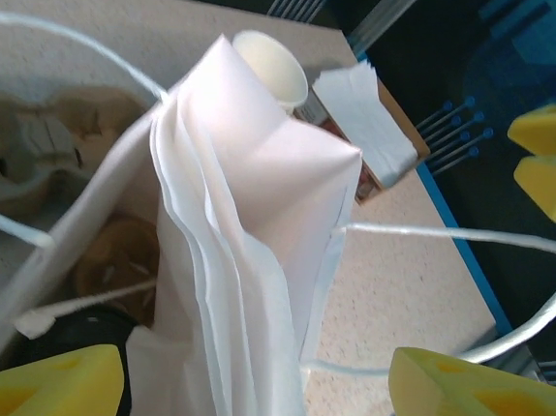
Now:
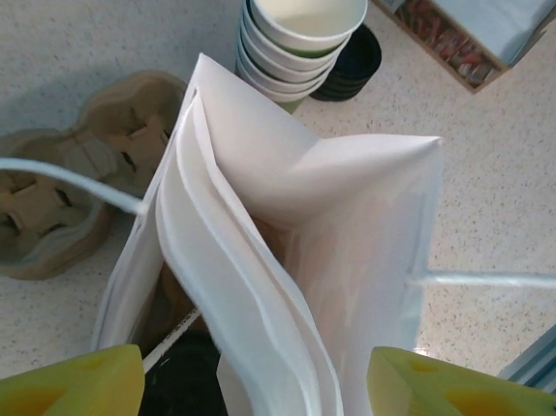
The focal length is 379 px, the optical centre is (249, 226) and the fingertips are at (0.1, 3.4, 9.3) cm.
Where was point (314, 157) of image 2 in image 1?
[275, 144]
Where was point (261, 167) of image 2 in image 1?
[231, 148]
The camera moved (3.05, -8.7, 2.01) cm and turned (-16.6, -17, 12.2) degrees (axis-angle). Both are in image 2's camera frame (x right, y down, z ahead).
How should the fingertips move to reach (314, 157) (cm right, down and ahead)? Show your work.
Match in image 1: (275, 144)
Lens distortion: small
Without the rotation = (275, 144) rotated by (16.6, 17, -12.2) degrees = (369, -10)
Parallax in y = -10 - 157 = -167 px
Pixels from centre = -10 - 226 = -236 px
Depth = (focal length * move down - pixels from centre * move ahead) / parallax = (379 * (-8.7) - (-236) * 2.01) / (-167) = (-3297.3 - (-474.36)) / (-167) = -2822.94 / (-167) = 16.9 cm
Right of the camera = (x - centre x) * depth / focal length = (314 - 249) * 16.9 / 379 = 2.9 cm
Down from the camera = (y - centre y) * depth / focal length = (157 - 226) * 16.9 / 379 = -3.1 cm
From the fingertips = (right, down, depth) - fingertips = (2.9, -3.1, 16.9) - (0.1, 3.4, 9.3) = (2.8, -6.5, 7.6) cm
Between the fingers? no
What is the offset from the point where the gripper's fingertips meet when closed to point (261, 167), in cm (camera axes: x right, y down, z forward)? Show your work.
Match in image 1: (231, 148)
Lens distortion: small
Without the rotation = (231, 148) rotated by (16.6, 17, -12.2) degrees = (318, 13)
Parallax in y = 13 - 167 = -154 px
Pixels from centre = 13 - 226 = -213 px
Depth = (focal length * move down - pixels from centre * move ahead) / parallax = (379 * (-8.7) - (-213) * 2.01) / (-154) = (-3297.3 - (-428.13)) / (-154) = -2869.17 / (-154) = 18.6 cm
Right of the camera = (x - centre x) * depth / focal length = (261 - 249) * 18.6 / 379 = 0.6 cm
Down from the camera = (y - centre y) * depth / focal length = (167 - 226) * 18.6 / 379 = -2.9 cm
From the fingertips = (right, down, depth) - fingertips = (0.6, -2.9, 18.6) - (0.1, 3.4, 9.3) = (0.5, -6.3, 9.3) cm
Between the fingers? no
